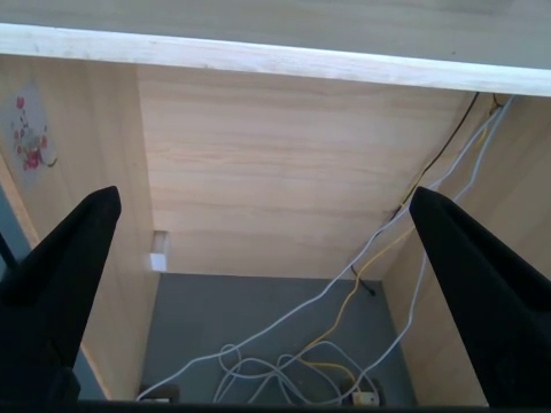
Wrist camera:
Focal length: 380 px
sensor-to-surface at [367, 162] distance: 90.9 cm
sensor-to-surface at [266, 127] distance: 81.0 cm
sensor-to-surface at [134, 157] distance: 71.9 cm
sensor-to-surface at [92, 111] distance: 47.7 cm
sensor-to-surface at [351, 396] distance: 102.1 cm
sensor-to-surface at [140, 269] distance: 85.7 cm
